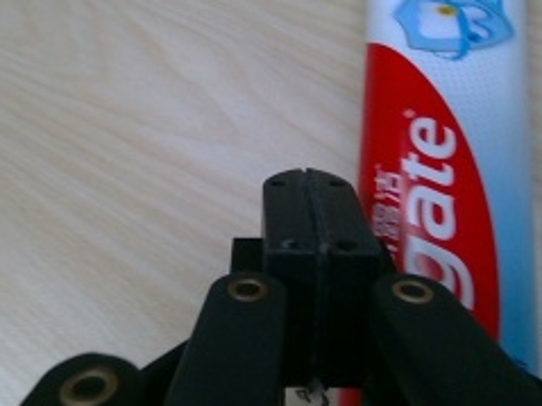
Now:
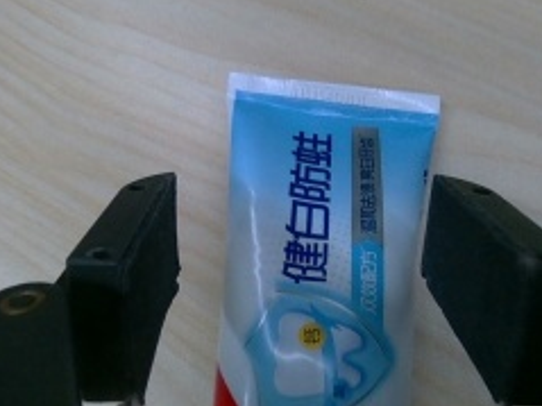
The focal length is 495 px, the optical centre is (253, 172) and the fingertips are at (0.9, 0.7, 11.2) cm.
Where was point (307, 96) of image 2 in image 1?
out of view
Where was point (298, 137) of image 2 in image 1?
out of view
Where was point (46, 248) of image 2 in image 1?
[216, 28]
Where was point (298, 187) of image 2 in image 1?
out of view
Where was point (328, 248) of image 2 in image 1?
out of view
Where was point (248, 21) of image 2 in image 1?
out of view
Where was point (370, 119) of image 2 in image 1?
out of view
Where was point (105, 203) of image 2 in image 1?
out of view
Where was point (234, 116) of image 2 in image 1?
out of view
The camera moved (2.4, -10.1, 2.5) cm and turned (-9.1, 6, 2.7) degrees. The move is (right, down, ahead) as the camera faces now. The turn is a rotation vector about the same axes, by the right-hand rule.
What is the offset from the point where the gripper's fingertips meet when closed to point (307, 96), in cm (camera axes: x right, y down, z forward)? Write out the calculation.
In image 1: out of view, so can't triangulate
Estimated depth ~ 13.9 cm
Right of the camera = (x - centre x) * depth / focal length = (307 - 253) * 13.9 / 495 = 1.5 cm
Down from the camera = (y - centre y) * depth / focal length = (96 - 172) * 13.9 / 495 = -2.1 cm
Offset = (right, down, depth) - fingertips = (1.5, -2.1, 13.9) - (0.9, 0.7, 11.2) = (0.6, -2.8, 2.7) cm
Is that point where the fingertips would close? no
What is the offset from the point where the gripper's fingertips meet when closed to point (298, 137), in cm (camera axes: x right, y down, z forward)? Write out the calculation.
In image 1: out of view, so can't triangulate
Estimated depth ~ 13.0 cm
Right of the camera = (x - centre x) * depth / focal length = (298 - 253) * 13.0 / 495 = 1.2 cm
Down from the camera = (y - centre y) * depth / focal length = (137 - 172) * 13.0 / 495 = -0.9 cm
Offset = (right, down, depth) - fingertips = (1.2, -0.9, 13.0) - (0.9, 0.7, 11.2) = (0.3, -1.6, 1.8) cm
Is that point where the fingertips would close? no
